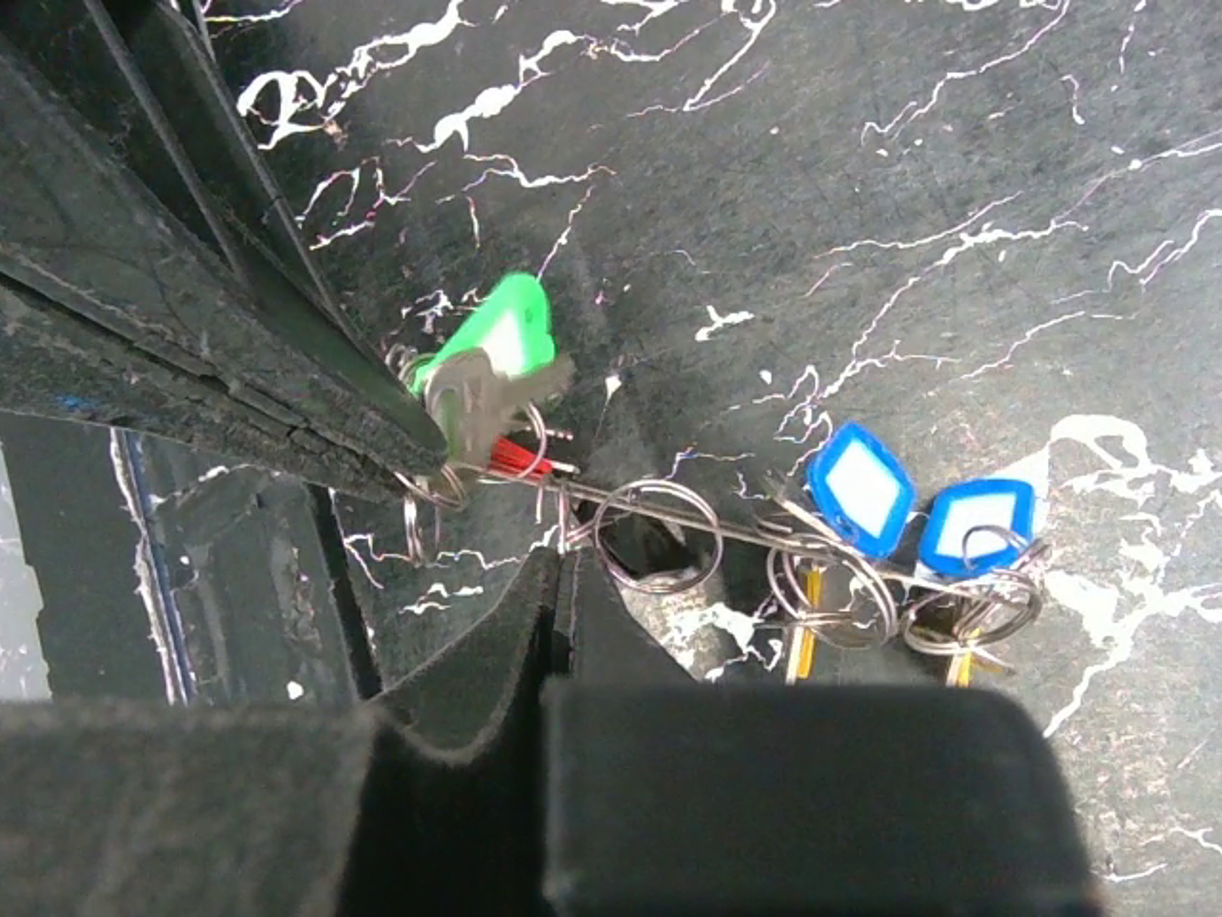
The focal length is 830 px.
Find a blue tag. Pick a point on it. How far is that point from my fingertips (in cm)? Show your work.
Where the fingertips would meet: at (562, 565), depth ≈ 14.9 cm
Blue tag: at (860, 488), depth ≈ 21.2 cm
Ahead = object depth - fingertip depth = 21.2 - 14.9 = 6.3 cm
Right of the fingertips ≈ 7.3 cm
Down from the fingertips ≈ -1.2 cm
Distance = √(ahead² + right² + down²) = √(6.3² + 7.3² + (-1.2)²) = 9.7 cm
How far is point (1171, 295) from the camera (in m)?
0.195
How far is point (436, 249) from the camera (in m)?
0.254
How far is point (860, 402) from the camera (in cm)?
21.4
